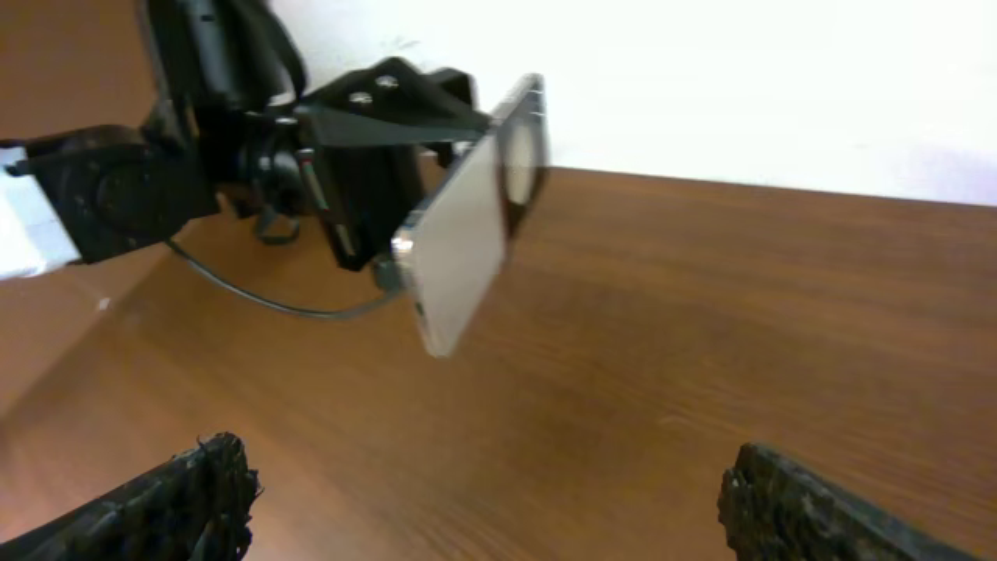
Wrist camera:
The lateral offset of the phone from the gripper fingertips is 0.7 in to the left.
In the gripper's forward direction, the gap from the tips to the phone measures 5.3 in.
